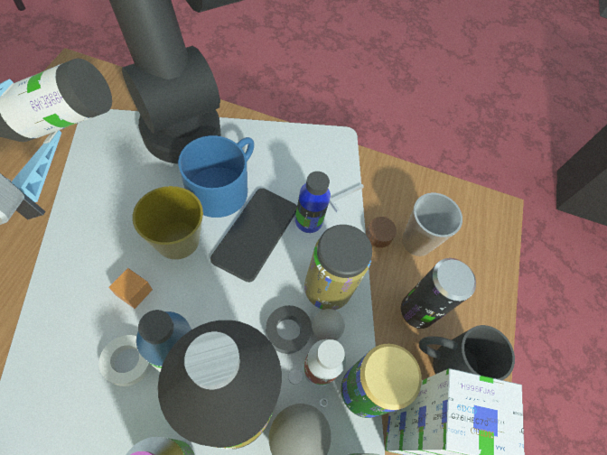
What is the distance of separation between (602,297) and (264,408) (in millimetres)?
1584

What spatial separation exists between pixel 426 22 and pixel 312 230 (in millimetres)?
1839

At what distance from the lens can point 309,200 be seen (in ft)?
1.870

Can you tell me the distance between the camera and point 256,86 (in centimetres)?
173.9

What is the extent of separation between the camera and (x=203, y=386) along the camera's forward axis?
24.8 cm

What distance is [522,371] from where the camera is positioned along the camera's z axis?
1.300m

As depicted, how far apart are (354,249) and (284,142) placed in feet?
0.984

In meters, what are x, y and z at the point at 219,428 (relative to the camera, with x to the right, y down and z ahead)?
(-0.055, 0.132, 0.285)

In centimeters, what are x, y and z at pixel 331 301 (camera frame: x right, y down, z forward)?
(3.6, 9.5, 54.7)

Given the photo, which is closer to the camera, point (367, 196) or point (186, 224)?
point (186, 224)

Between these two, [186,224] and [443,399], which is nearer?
[443,399]

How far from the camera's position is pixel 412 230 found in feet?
1.954

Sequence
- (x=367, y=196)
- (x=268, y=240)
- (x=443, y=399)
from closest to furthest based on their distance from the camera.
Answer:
(x=443, y=399)
(x=268, y=240)
(x=367, y=196)

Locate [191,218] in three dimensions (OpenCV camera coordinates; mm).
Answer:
(-156, -13, 608)

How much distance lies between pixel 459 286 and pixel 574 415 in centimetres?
112.9

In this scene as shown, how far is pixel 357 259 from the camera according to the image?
1.572 ft

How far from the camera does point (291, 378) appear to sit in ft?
1.777

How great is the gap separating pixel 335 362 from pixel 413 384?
0.279 feet

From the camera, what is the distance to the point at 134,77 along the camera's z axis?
0.560 meters

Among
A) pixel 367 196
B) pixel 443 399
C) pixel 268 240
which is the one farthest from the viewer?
pixel 367 196

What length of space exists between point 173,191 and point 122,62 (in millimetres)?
1398

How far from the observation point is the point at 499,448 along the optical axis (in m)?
0.351
